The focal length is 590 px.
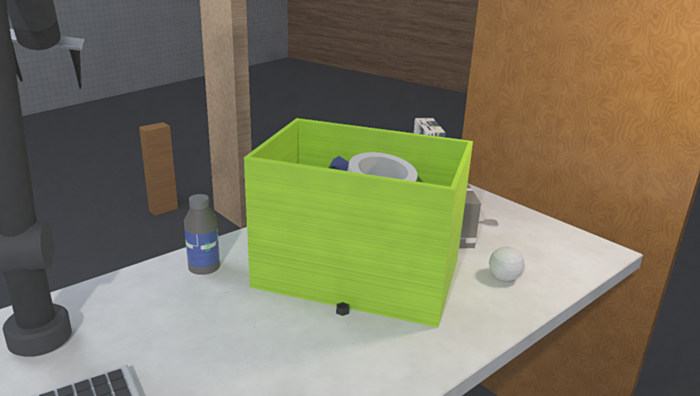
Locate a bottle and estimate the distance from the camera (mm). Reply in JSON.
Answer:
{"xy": [201, 237], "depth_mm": 938}

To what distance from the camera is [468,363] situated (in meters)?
0.795

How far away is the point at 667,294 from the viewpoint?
84.12 inches

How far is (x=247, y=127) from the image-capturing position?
230.8 centimetres

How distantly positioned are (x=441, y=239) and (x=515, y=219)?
440mm

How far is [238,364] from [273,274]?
17.2 cm

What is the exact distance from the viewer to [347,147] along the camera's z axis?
1006 mm

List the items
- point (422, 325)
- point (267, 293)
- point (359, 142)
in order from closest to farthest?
point (422, 325) < point (267, 293) < point (359, 142)

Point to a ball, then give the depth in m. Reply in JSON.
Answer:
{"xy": [506, 263], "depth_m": 0.950}

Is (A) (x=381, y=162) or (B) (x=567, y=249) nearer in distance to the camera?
(A) (x=381, y=162)

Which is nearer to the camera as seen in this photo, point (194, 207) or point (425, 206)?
point (425, 206)

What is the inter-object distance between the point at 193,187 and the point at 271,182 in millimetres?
2073

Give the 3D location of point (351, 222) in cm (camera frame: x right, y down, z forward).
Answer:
(0.2, 3.4, 83.6)

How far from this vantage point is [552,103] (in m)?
1.291

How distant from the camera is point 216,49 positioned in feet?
7.345

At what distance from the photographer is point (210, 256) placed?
0.960 meters

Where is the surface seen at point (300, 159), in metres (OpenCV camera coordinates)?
(-0.086, -0.067, 1.042)

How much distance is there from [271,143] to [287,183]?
10.2 cm

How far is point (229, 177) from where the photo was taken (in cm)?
242.5
